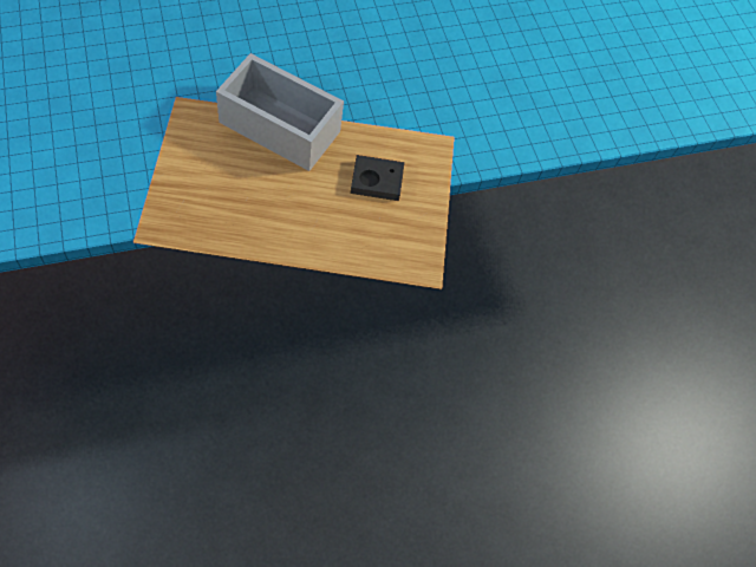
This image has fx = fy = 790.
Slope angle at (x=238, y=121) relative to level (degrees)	90
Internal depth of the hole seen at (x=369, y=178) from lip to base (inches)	0.4
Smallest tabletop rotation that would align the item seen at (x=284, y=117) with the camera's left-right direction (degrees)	30
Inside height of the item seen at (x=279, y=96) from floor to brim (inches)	2.4
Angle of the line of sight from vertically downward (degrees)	28
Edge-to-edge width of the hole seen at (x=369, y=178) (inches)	1.2
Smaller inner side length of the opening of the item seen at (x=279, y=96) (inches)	2.8
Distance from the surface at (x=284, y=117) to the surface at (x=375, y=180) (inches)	6.8
